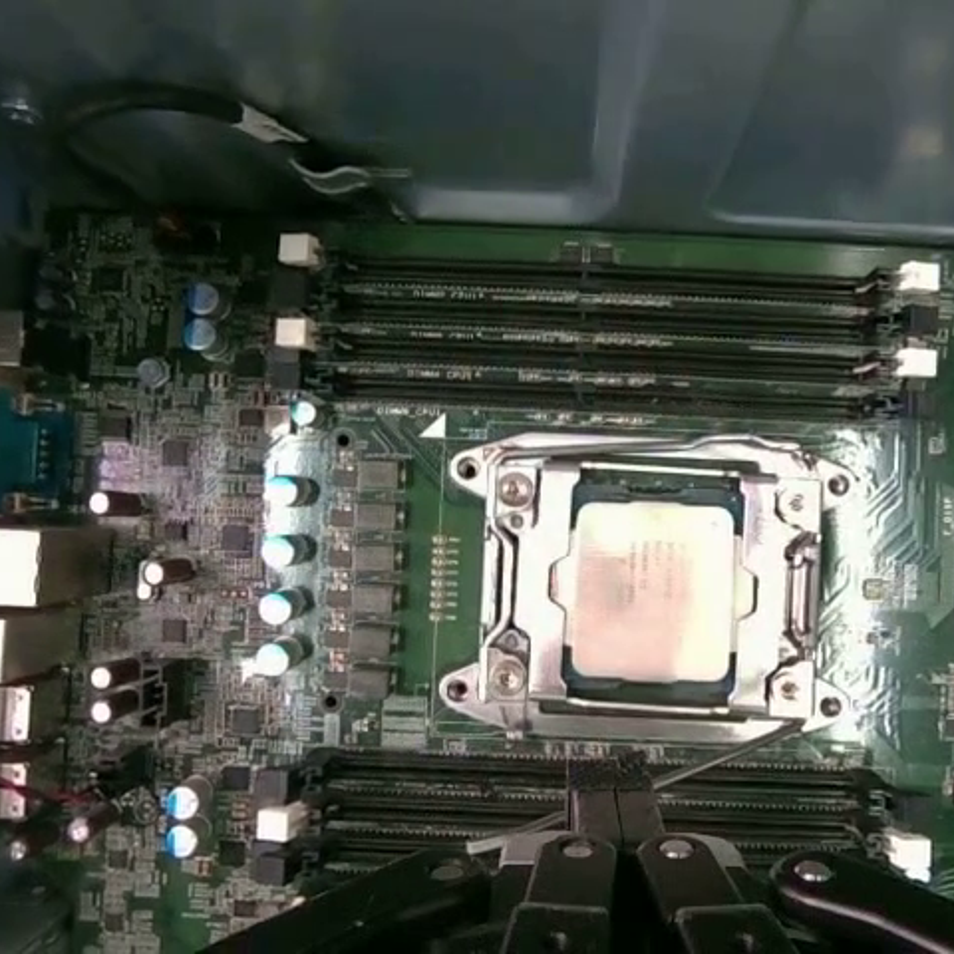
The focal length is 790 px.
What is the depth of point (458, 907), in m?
0.098
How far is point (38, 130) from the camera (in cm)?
15.2
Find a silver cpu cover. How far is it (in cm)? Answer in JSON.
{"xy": [617, 595], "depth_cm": 19.1}
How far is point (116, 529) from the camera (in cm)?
19.8
